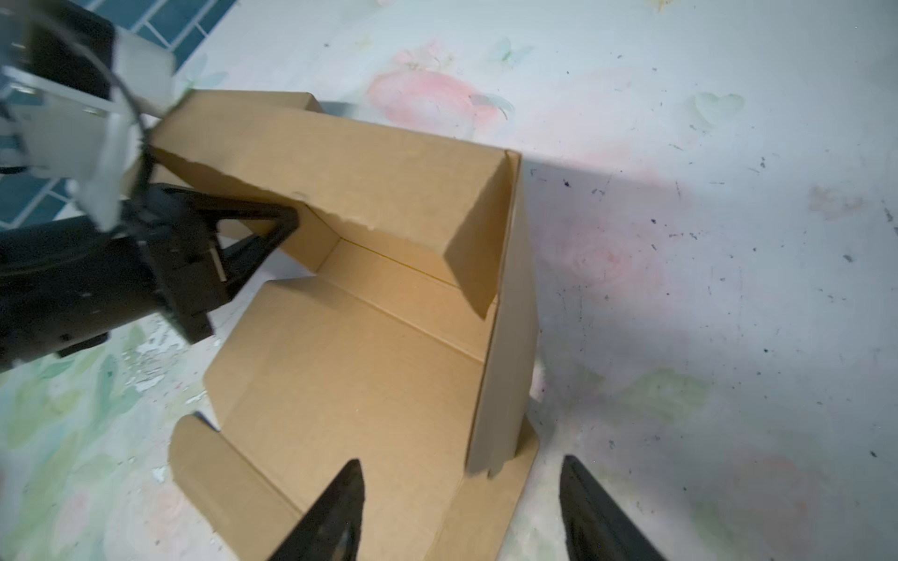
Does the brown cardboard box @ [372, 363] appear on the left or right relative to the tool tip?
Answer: Left
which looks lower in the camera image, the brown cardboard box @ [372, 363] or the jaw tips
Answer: The jaw tips
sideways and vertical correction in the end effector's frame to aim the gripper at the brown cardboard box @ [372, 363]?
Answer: Left by 63 millimeters, down by 68 millimeters
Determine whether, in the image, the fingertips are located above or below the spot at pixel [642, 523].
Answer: Above
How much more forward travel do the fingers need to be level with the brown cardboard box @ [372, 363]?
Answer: 135 millimeters
